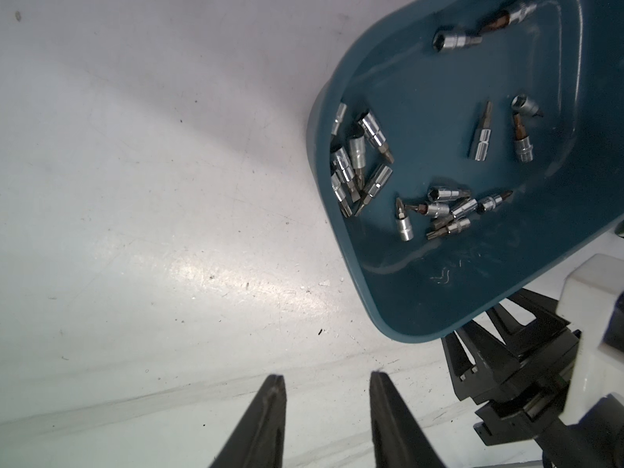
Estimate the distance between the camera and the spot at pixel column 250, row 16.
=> about 5.2 inches
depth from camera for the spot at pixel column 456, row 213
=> about 8.3 inches
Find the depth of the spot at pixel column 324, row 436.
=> about 11.4 inches
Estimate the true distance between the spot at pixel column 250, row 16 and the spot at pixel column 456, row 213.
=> about 7.4 inches
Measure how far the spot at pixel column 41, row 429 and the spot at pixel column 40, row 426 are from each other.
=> about 0.1 inches
